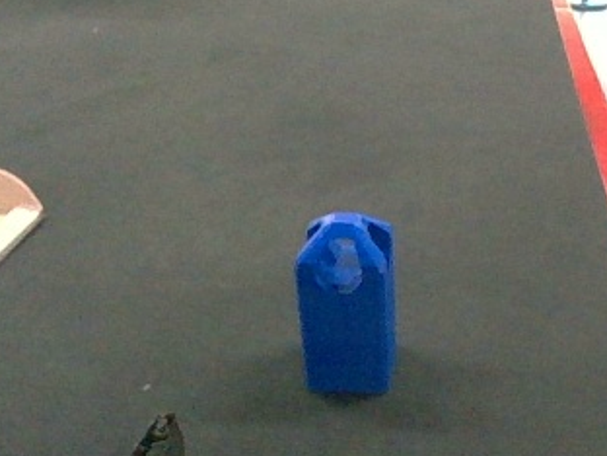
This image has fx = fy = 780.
| 3D distance between the spot at pixel (x=170, y=160) and the spot at pixel (x=65, y=80) | 12 inches. |
| the spot at pixel (x=65, y=80) depth | 38 inches. |
| front-most of the spot at pixel (x=263, y=98), the spot at pixel (x=333, y=404) | The spot at pixel (x=333, y=404). |
| measured depth of the spot at pixel (x=170, y=160) | 29 inches. |
| the spot at pixel (x=473, y=86) z-depth | 35 inches. |
| the spot at pixel (x=578, y=408) range from camera | 16 inches. |
| point-to-point distance the spot at pixel (x=473, y=86)–the spot at pixel (x=497, y=158) | 8 inches. |
